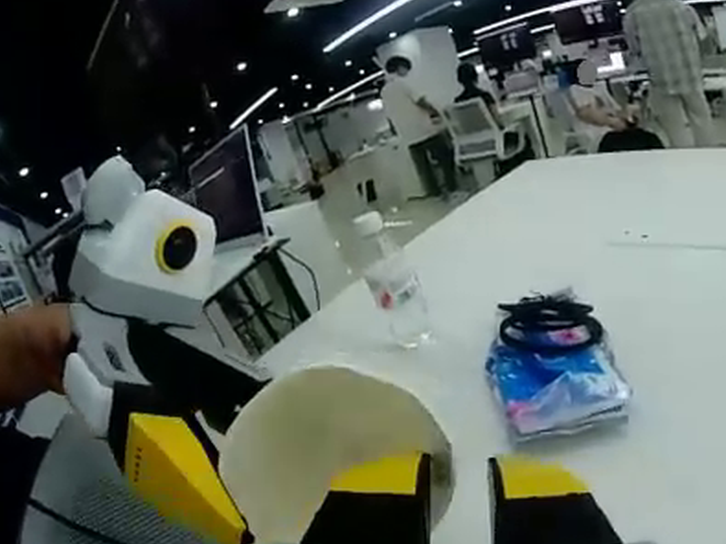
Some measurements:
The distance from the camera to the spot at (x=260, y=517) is 0.098 meters.
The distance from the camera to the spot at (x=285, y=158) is 6.010 meters.
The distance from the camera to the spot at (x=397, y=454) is 0.106 meters.
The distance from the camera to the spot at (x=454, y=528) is 0.245 meters.
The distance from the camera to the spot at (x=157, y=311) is 0.186 meters.
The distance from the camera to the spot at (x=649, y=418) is 0.237 meters.
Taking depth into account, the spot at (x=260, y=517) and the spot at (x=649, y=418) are 0.301 meters apart.
